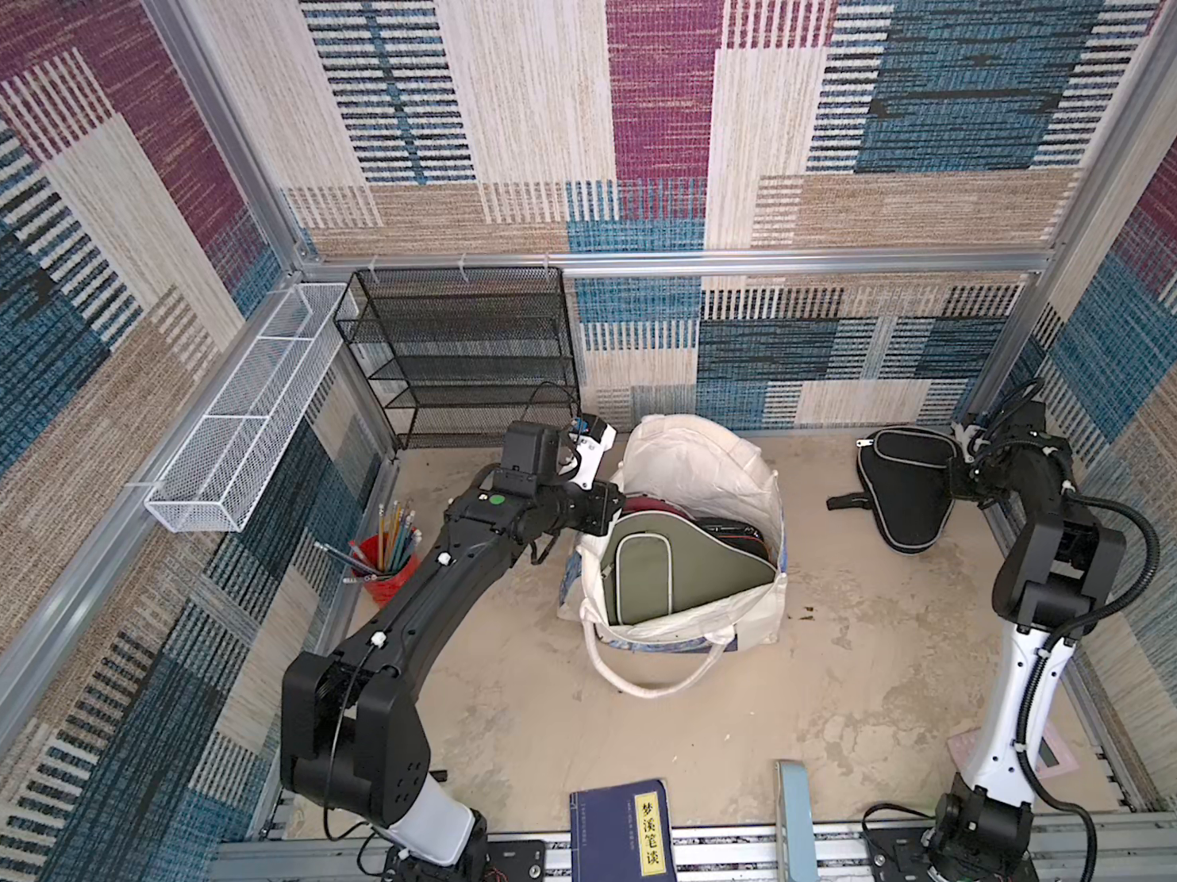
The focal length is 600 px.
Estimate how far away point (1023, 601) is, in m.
0.67
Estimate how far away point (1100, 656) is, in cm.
91.0
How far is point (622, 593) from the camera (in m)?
0.85
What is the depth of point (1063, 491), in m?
0.70
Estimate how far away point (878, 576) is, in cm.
102.5
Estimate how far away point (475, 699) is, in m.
0.90
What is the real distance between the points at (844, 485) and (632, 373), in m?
0.46
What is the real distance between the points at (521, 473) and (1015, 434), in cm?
66.7
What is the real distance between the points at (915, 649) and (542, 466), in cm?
65.7
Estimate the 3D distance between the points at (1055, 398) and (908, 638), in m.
0.47
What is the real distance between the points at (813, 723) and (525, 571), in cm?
51.9
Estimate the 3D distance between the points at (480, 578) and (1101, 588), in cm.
64.6
